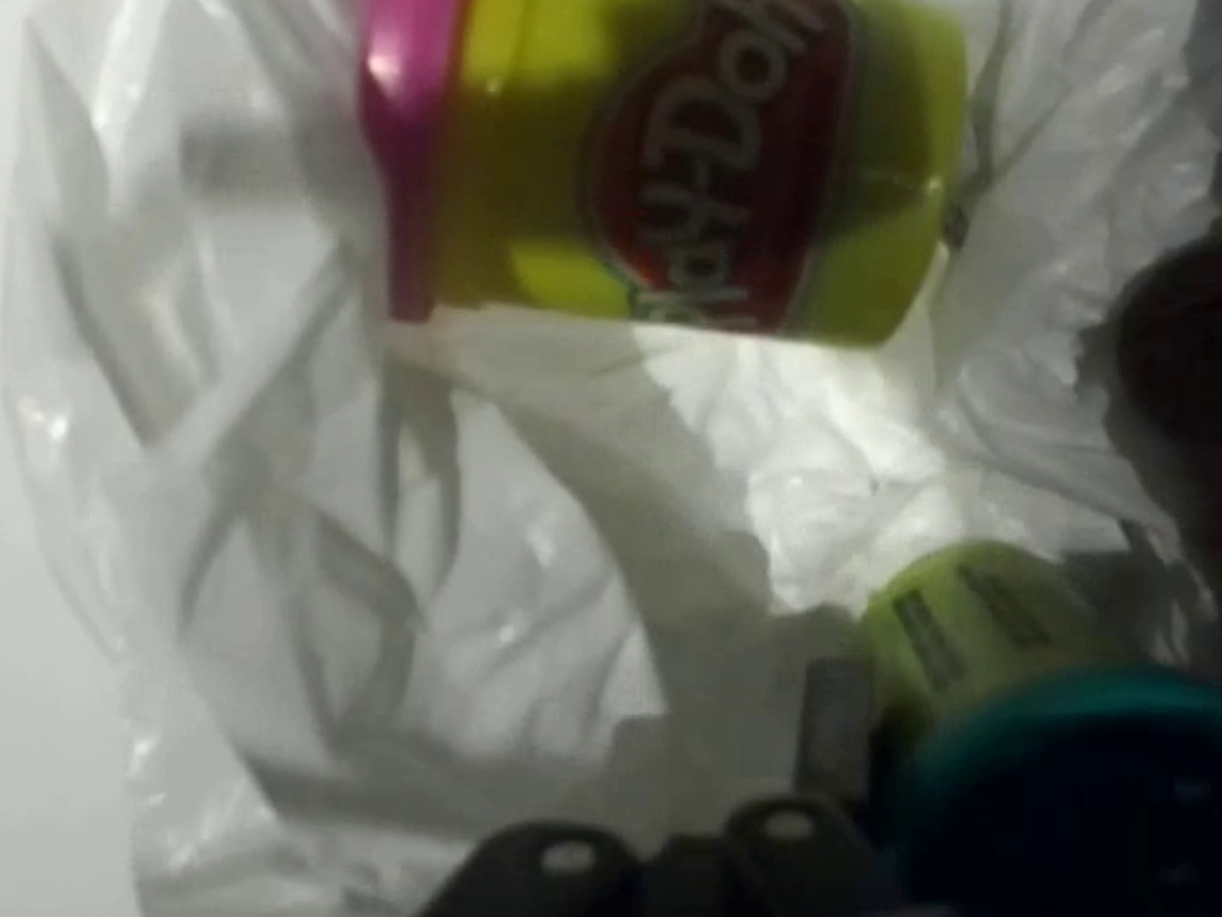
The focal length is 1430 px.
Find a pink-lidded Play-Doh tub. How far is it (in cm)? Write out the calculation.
Location: (689, 133)
Edge pixels: (357, 76), (967, 110)
Span in the image = sqrt((967 - 357)**2 + (110 - 76)**2) = 611 px
Actual span ~ 5.8 cm
Distance from the camera = focal length * actual span / span in the image = 1430 * 5.8 / 611 = 13.6 cm
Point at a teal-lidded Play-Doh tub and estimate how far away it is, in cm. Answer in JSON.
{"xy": [1088, 818], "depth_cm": 14.1}
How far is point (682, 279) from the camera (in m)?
0.137
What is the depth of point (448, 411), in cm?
17.2
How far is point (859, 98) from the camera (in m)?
0.134
